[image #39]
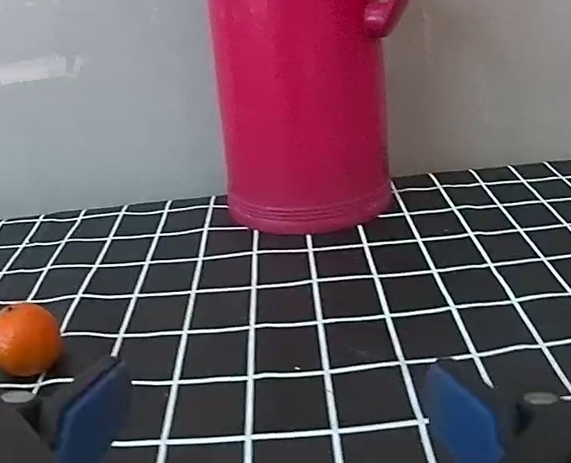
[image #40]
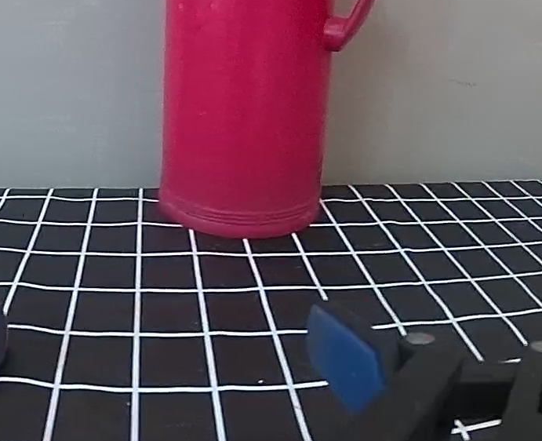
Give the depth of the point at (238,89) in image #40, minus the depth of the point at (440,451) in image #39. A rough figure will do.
15 cm.

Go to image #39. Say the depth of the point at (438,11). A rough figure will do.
52 cm.

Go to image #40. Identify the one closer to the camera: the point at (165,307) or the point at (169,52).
The point at (165,307).

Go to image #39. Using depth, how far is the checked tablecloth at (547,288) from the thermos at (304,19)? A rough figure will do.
24 cm.

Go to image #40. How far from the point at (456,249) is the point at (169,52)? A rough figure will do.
27 cm.

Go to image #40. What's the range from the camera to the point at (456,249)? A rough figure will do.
44 cm.

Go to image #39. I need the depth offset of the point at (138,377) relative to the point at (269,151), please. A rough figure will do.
-13 cm.

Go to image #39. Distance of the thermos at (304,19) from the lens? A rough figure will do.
41 cm.

